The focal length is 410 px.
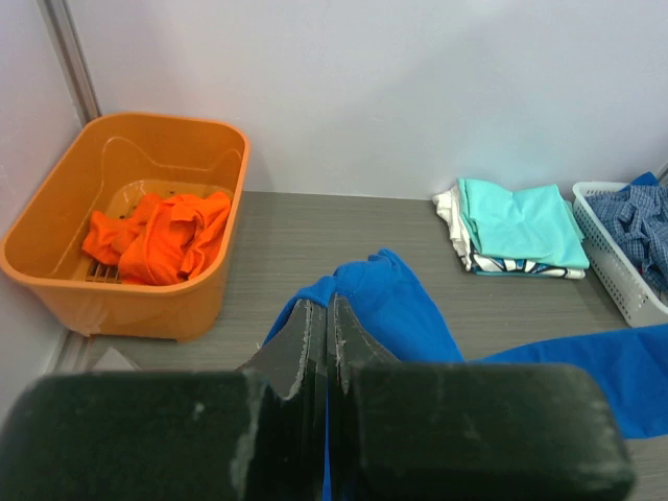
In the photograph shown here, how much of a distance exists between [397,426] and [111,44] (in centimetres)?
77.3

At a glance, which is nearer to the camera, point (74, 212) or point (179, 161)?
point (74, 212)

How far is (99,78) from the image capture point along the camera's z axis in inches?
26.29

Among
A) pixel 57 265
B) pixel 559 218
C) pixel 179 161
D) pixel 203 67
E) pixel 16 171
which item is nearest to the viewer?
pixel 16 171

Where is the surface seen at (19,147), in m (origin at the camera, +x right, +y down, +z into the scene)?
(-0.410, -0.136, 0.526)

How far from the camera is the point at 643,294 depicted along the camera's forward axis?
70.3 cm

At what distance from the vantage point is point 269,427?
0.040 metres

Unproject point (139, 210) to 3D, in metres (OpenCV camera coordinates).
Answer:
(-0.340, -0.074, 0.709)

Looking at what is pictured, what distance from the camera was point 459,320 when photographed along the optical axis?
0.722m

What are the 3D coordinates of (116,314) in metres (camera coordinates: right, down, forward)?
(-0.294, 0.083, 0.547)

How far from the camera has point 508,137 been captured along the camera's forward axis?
0.818 metres

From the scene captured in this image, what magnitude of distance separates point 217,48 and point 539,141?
25.16 inches

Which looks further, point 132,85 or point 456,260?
point 456,260

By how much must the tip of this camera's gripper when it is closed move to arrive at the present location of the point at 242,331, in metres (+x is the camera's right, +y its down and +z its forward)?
(-0.143, 0.106, 0.501)

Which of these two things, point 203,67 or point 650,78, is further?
point 650,78

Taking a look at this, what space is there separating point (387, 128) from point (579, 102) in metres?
0.369

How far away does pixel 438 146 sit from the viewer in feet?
2.703

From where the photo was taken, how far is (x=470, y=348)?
0.688 meters

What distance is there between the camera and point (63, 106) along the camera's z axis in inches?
24.73

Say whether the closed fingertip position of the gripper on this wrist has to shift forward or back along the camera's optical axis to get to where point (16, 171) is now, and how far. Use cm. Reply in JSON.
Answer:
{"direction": "forward", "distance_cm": 37.4}

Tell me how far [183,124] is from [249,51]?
179mm

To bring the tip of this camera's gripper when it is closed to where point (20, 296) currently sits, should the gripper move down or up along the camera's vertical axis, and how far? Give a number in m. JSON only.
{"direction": "down", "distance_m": 0.040}

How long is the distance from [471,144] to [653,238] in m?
0.366

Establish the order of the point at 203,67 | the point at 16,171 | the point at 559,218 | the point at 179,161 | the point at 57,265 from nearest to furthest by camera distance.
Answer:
the point at 16,171 < the point at 57,265 < the point at 203,67 < the point at 179,161 < the point at 559,218

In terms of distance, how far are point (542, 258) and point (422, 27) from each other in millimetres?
472

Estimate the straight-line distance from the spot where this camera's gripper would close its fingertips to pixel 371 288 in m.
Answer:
0.030

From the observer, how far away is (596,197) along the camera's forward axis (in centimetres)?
84.5
